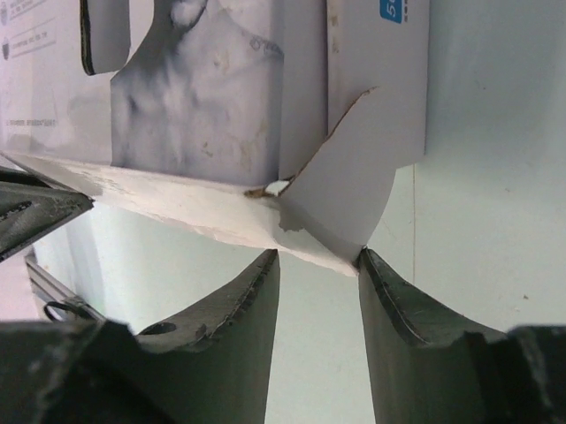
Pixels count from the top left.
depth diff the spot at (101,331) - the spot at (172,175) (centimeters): -9.1
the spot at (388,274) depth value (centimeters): 11.0
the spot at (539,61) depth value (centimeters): 11.9
